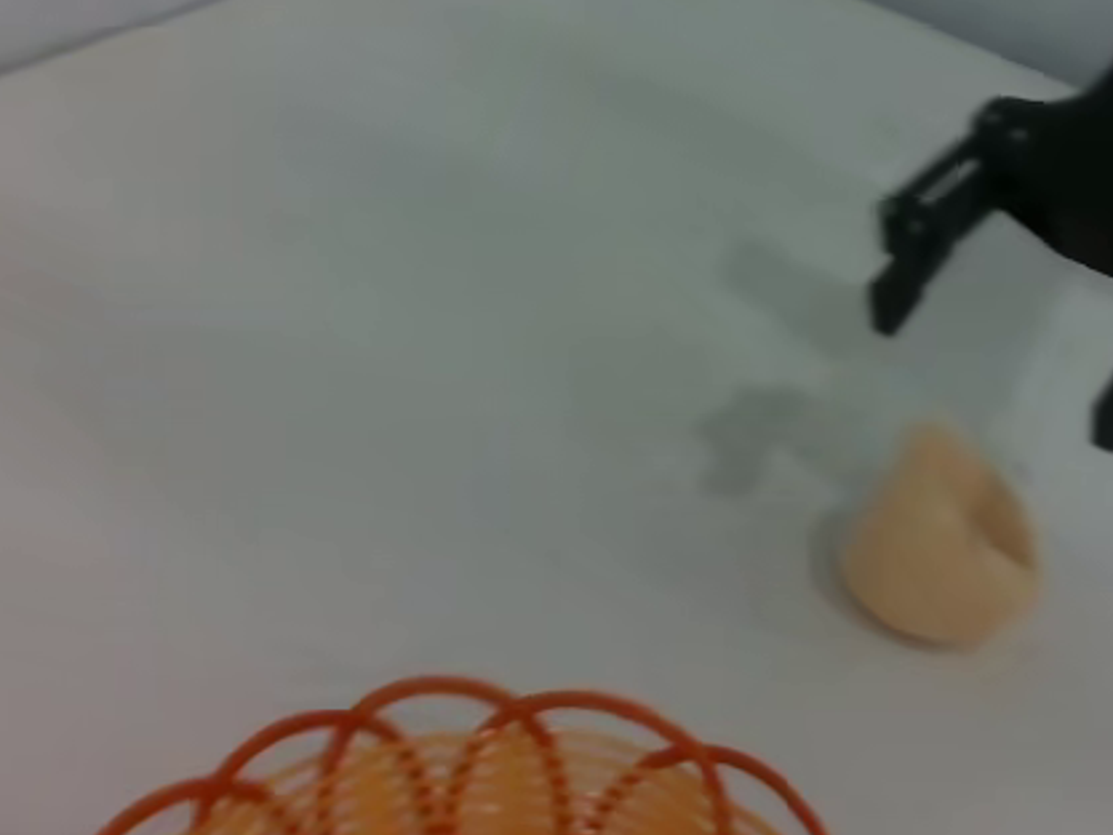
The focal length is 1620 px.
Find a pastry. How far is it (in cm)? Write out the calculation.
Pixel: (938, 540)
Edge pixels: (875, 485), (1013, 623)
Span in pixels = √((1013 − 875)² + (623 − 485)²) = 195 px
Physical span ≈ 5.0 cm
Depth = focal length × physical span ÷ span in pixels = 1620 × 5.0 ÷ 195 = 41.5 cm
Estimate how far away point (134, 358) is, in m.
0.44
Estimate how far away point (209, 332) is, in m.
0.46
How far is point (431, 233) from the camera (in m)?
0.54
